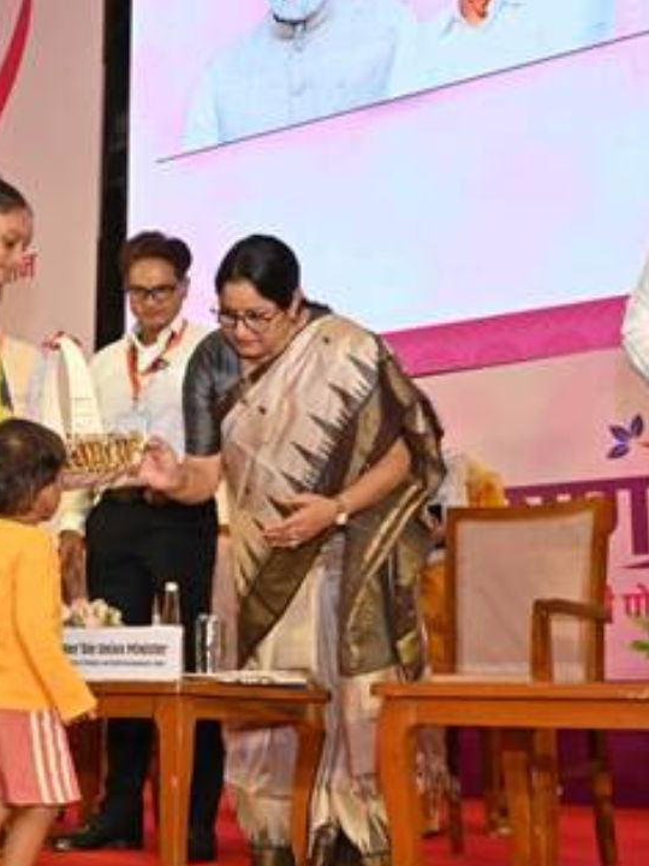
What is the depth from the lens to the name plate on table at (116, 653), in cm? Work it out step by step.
Opposite edges: (66, 654), (183, 651)
Actual span parallel to the image plane ≈ 19.2 cm
Apparent span = √((183 − 66)² + (654 − 651)²) = 117 px
Focal length ≈ 1510 px
Distance from the camera = focal length × actual span / apparent span = 1510 × 19.2 / 117 = 247.8 cm
